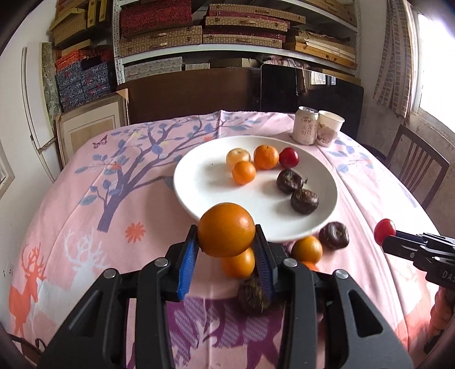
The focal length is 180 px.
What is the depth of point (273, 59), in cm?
96.8
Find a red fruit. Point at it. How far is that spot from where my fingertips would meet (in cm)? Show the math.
Where the fingertips would meet: at (224, 232), depth: about 13.1 cm
Red fruit: at (289, 157), depth: about 29.6 cm
Ahead = object depth - fingertip depth = 29.6 - 13.1 = 16.5 cm
Right of the fingertips: about 11.4 cm
Down from the fingertips: about -8.7 cm
Total distance = sqrt(ahead^2 + right^2 + down^2) = sqrt(16.5^2 + 11.4^2 + (-8.7)^2) = 21.9 cm
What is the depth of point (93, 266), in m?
0.163
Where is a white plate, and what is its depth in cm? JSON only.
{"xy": [198, 181], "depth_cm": 28.1}
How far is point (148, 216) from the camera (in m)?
0.234
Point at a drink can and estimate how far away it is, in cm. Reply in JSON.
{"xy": [306, 125], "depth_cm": 37.5}
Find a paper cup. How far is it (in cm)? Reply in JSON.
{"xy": [330, 127], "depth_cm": 36.4}
